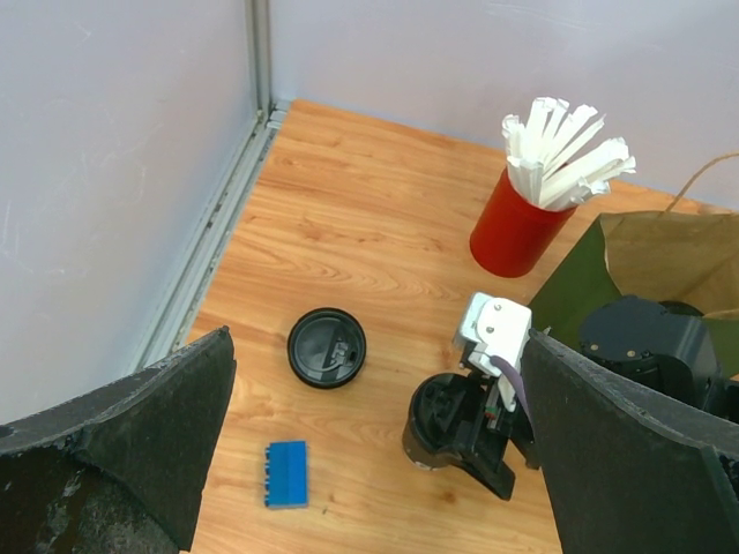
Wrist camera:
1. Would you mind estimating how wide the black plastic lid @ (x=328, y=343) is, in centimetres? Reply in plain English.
I'd estimate 9.1 cm.
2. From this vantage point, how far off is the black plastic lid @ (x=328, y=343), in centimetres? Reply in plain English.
The depth is 59.5 cm.
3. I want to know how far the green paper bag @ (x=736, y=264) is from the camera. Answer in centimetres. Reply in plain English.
Depth: 54.1 cm.
